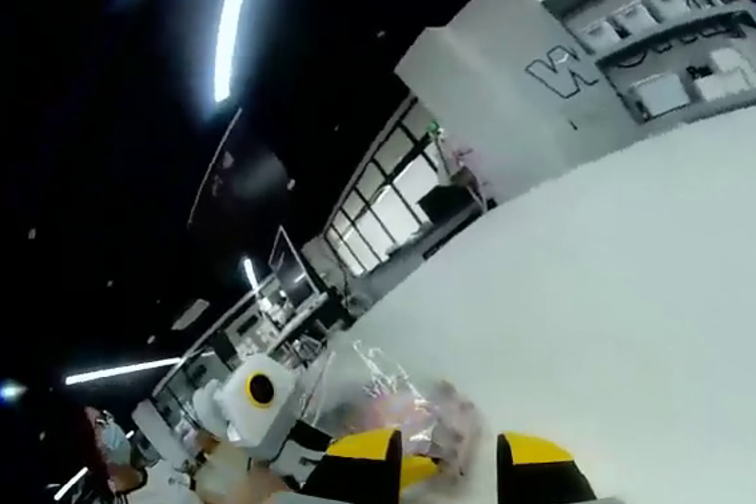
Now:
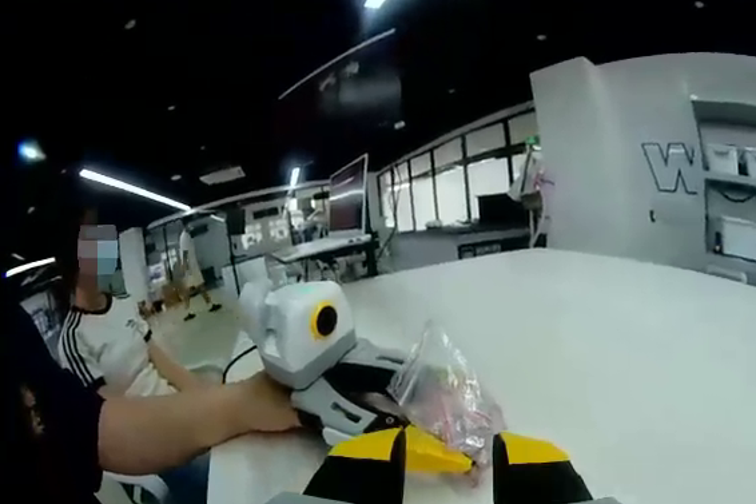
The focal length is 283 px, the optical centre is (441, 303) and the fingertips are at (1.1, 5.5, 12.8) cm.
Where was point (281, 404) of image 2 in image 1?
[272, 477]
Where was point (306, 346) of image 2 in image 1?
[257, 419]
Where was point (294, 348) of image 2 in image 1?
[246, 425]
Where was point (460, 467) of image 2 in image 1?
[431, 466]
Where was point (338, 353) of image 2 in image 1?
[294, 412]
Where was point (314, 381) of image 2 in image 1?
[282, 446]
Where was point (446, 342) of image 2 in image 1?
[375, 353]
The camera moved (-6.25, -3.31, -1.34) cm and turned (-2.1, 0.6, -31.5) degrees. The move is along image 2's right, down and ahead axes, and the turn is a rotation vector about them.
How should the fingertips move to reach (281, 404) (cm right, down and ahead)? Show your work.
Match in image 1: (272, 477)
Lens distortion: too large to triangulate
Depth by eye ≈ 19.0 cm
Right of the camera ≈ -12.8 cm
Down from the camera ≈ 8.0 cm
Offset = (right, down, depth) - fingertips = (-12.8, 8.0, 19.0) - (1.1, 5.5, 12.8) = (-13.9, 2.5, 6.2) cm
Between the fingers? no
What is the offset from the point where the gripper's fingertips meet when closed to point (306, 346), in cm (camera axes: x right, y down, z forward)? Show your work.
Match in image 1: (257, 419)
Lens distortion: too large to triangulate
Depth by eye ≈ 17.6 cm
Right of the camera ≈ -9.2 cm
Down from the camera ≈ 2.9 cm
Offset = (right, down, depth) - fingertips = (-9.2, 2.9, 17.6) - (1.1, 5.5, 12.8) = (-10.3, -2.6, 4.8) cm
Between the fingers? no
